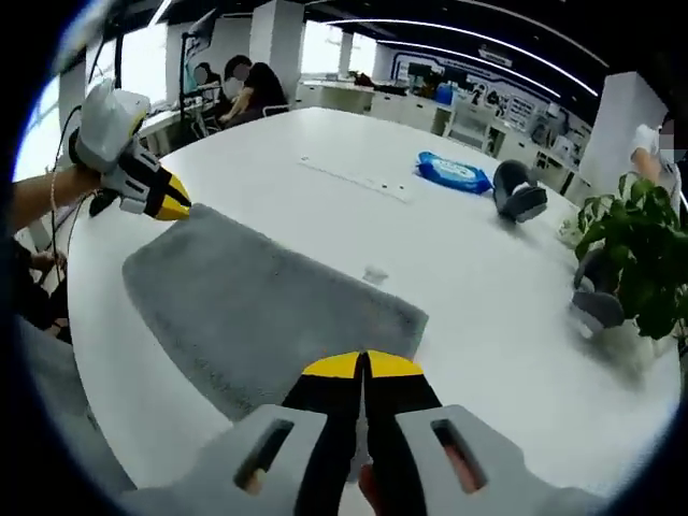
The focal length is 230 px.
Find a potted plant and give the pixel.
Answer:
(635,252)

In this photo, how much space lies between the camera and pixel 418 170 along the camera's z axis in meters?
0.49

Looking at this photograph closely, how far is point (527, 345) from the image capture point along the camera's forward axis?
196 mm

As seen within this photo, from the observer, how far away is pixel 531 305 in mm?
239

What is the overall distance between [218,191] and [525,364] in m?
0.53

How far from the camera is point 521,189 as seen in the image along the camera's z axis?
1.037 feet

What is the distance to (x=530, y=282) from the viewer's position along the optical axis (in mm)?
271

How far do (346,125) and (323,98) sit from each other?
8.146 feet

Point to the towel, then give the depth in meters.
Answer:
(259, 307), 0.201 meters

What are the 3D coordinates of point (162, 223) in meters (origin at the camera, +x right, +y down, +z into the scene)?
(-0.329, -0.047, 0.280)

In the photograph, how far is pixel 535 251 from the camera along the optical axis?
32.9 centimetres

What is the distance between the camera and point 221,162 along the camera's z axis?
443 millimetres

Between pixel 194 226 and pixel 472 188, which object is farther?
pixel 472 188

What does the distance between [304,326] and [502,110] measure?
650.5 centimetres

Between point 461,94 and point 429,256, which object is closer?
point 429,256

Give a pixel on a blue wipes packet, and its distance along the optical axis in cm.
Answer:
(453, 170), 46.2 cm

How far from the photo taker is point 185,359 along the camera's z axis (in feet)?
0.49

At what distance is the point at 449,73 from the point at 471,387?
6.50 meters

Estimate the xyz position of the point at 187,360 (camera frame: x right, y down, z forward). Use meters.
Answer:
(-0.156, 0.101, 0.148)

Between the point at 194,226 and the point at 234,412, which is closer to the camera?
the point at 234,412
